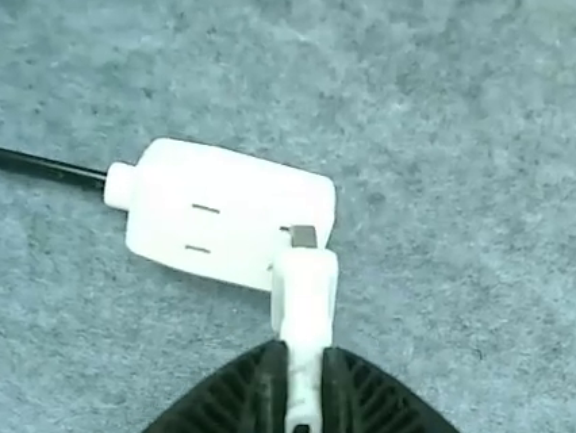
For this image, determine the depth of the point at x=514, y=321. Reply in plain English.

The depth is 18.2 cm.

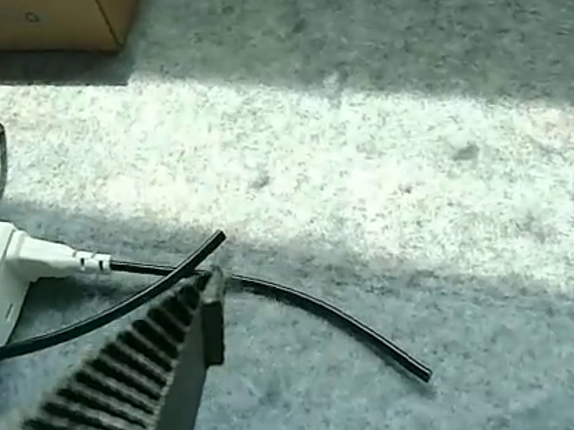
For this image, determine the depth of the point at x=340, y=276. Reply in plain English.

The depth is 24.1 cm.

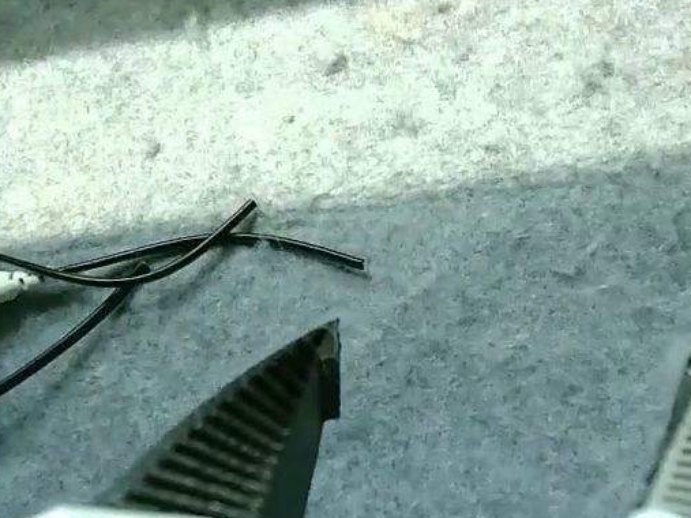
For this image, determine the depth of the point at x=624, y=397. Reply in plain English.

The depth is 21.7 cm.

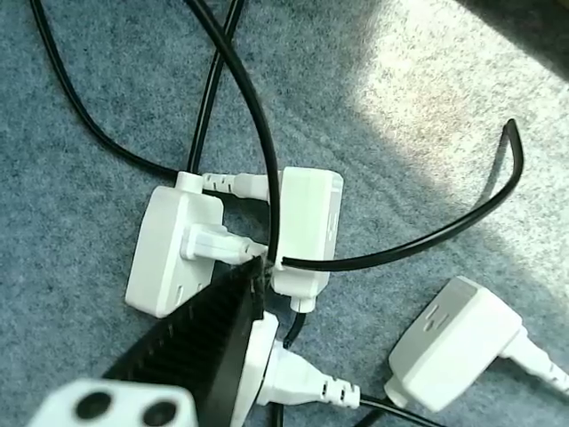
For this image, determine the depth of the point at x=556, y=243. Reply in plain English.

The depth is 16.6 cm.

